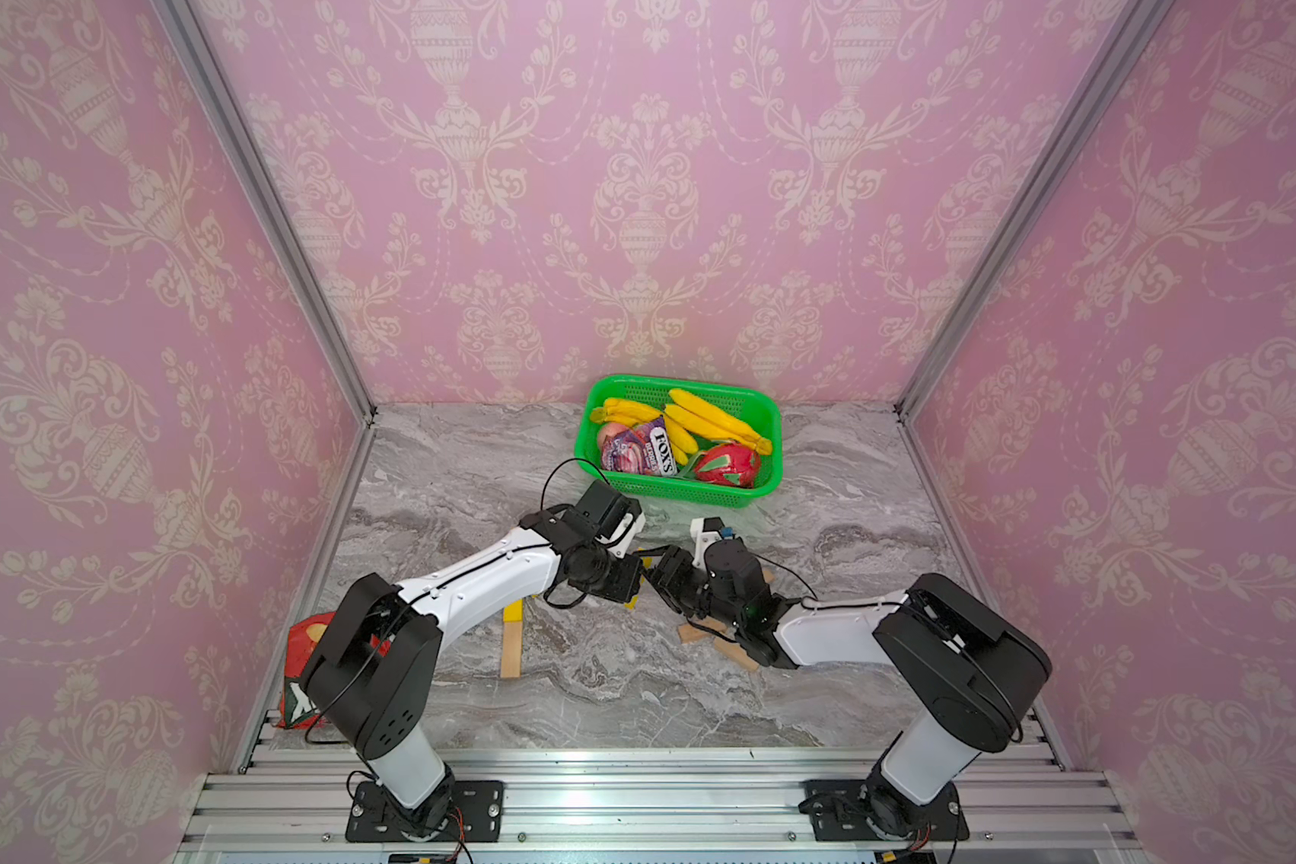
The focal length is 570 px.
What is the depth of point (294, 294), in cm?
100.2
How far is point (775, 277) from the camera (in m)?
1.014
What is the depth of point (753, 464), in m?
1.020
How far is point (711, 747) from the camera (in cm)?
80.8
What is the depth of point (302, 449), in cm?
103.1
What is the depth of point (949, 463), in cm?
113.4
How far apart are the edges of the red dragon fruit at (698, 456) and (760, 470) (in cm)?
11.5
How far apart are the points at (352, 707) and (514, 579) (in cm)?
17.7
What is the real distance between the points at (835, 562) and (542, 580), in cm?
61.7
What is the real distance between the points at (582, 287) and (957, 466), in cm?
80.5
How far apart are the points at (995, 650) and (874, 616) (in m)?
0.097
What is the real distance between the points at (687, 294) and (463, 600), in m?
0.743
